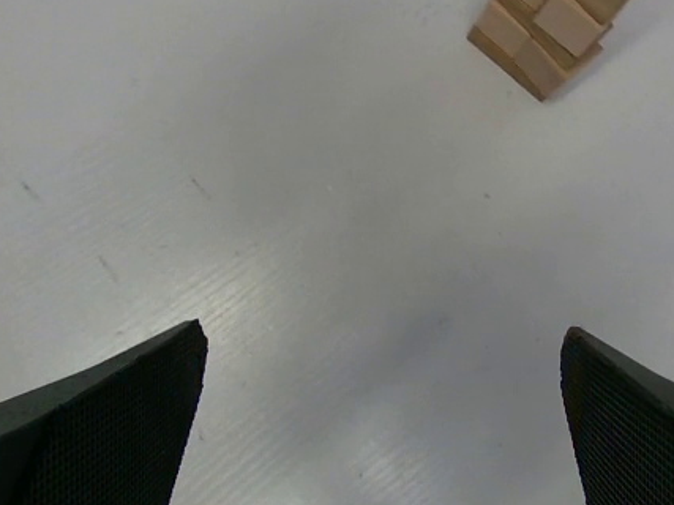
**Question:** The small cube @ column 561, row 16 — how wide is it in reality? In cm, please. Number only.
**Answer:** 2.9

